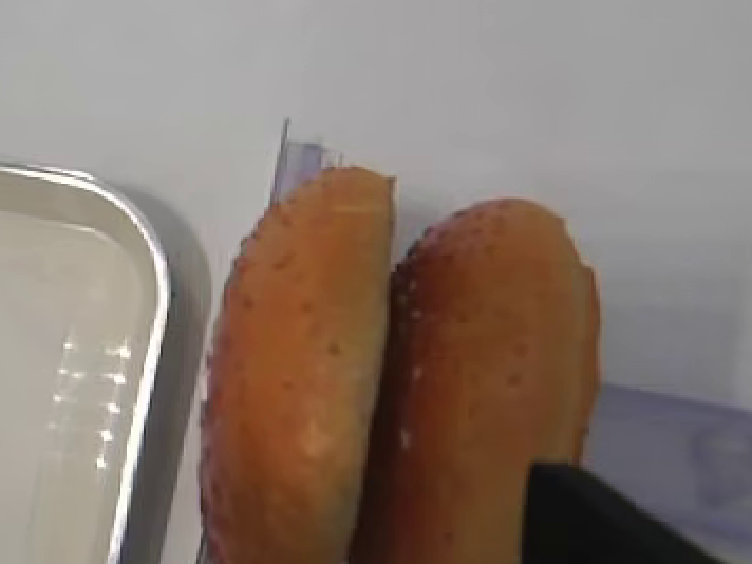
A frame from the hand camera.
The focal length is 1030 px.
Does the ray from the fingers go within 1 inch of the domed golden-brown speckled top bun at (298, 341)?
Yes
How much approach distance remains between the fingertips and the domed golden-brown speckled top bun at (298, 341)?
2 inches
